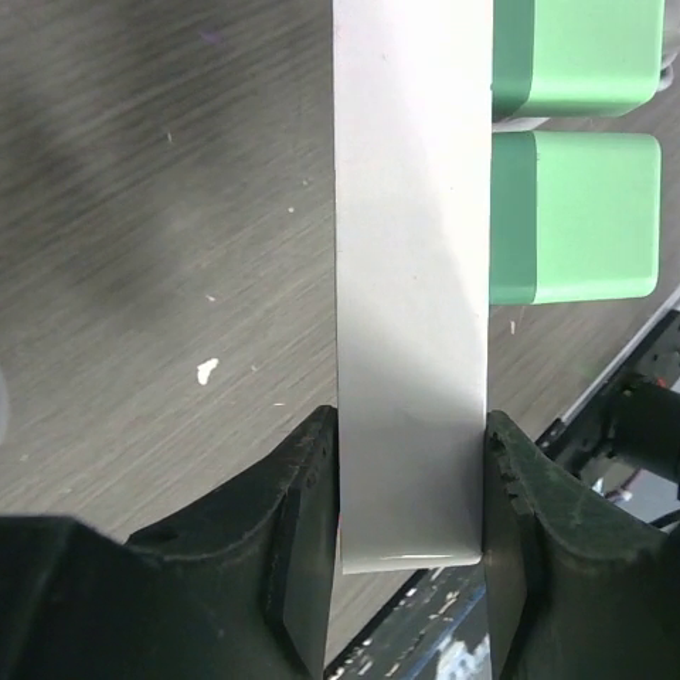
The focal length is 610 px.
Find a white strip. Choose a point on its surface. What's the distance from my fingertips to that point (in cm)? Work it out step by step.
Where the fingertips would meet: pixel (405, 417), depth ≈ 14.9 cm
White strip: pixel (410, 46), depth ≈ 11.1 cm
Forward = object depth - fingertip depth = 11.1 - 14.9 = -3.8 cm
Right of the fingertips ≈ 0.1 cm
Down from the fingertips ≈ -7.2 cm
Distance = √(forward² + right² + down²) = √((-3.8)² + 0.1² + (-7.2)²) = 8.1 cm
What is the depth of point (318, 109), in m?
0.226
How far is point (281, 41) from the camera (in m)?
0.208
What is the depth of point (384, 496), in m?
0.122
